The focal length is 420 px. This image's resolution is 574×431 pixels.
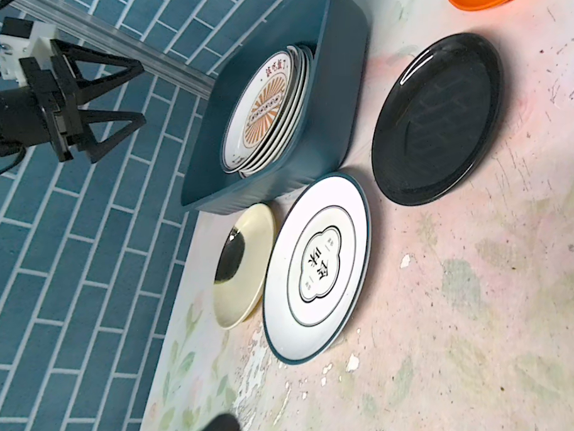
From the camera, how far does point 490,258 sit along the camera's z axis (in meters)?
0.27

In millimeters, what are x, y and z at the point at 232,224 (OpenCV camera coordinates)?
(-73, 12, 717)

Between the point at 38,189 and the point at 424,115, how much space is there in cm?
68.2

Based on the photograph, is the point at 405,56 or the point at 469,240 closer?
the point at 469,240

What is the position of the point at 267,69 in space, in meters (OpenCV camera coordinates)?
(-0.022, -0.199, 0.649)

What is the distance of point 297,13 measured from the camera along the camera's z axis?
59.4cm

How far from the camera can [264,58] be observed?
70.0 centimetres

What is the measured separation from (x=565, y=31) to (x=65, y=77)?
472 mm

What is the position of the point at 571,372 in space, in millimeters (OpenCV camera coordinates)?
(155, 83, 206)

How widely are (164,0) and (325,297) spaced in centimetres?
60.1

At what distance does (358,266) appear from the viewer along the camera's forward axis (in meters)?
0.39

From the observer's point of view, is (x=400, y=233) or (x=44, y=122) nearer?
(x=400, y=233)

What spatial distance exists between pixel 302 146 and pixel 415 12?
0.19 meters

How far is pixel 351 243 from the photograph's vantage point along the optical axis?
421 mm

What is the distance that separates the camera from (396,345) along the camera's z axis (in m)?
0.33

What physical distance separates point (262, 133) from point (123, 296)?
0.41 meters

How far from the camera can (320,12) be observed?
0.57 metres

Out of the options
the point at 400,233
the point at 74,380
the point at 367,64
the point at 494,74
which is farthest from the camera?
the point at 74,380

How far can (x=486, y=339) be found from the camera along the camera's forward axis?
0.26m

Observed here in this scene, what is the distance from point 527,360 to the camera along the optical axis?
231 millimetres

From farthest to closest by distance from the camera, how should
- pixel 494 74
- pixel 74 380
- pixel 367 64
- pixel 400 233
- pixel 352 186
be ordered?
pixel 74 380
pixel 367 64
pixel 352 186
pixel 400 233
pixel 494 74

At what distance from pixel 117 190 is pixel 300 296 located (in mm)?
529
